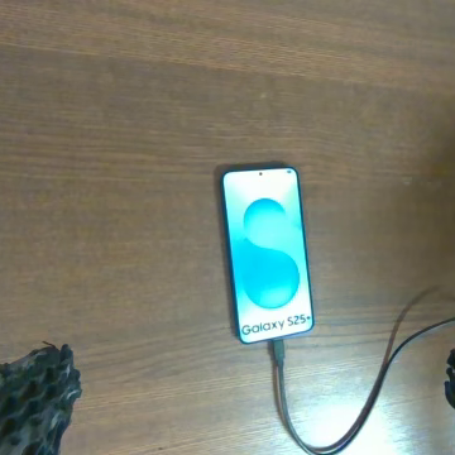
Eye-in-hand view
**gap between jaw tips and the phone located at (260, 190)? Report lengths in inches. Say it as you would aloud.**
Twelve inches

